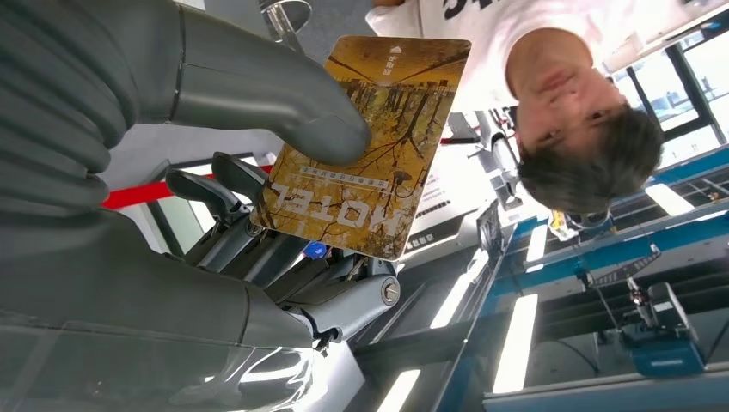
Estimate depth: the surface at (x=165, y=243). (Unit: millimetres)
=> 3779 millimetres.
